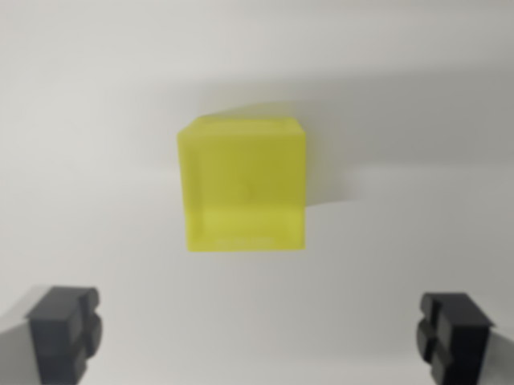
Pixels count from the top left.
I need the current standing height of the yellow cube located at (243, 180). 5.4 cm
